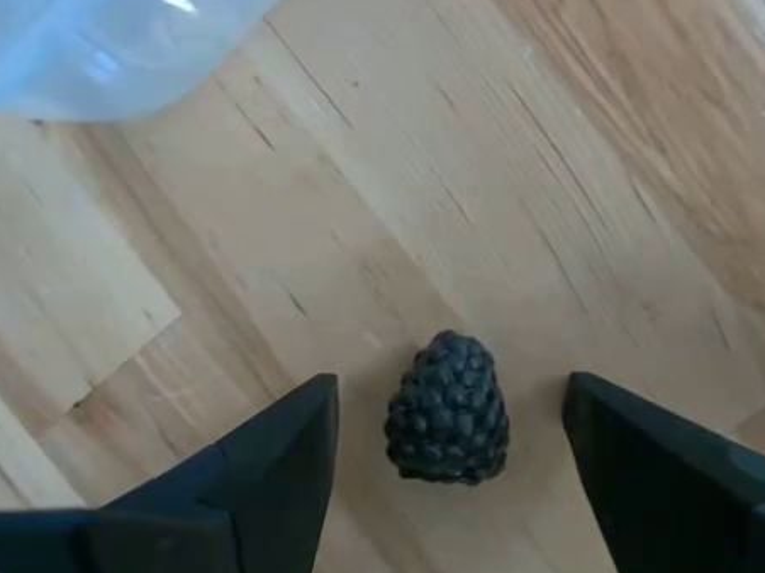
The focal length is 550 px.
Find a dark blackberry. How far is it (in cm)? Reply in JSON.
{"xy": [448, 411], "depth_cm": 9.5}
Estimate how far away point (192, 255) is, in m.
0.12
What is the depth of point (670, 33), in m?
0.11
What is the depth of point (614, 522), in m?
0.09
